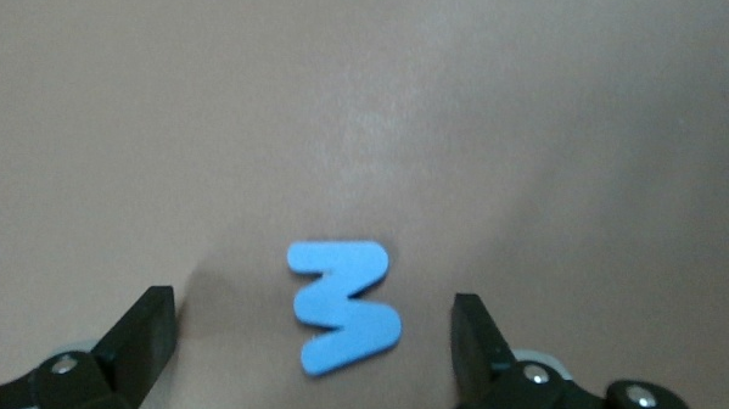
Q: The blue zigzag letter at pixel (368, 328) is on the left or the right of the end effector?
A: Hmm, right.
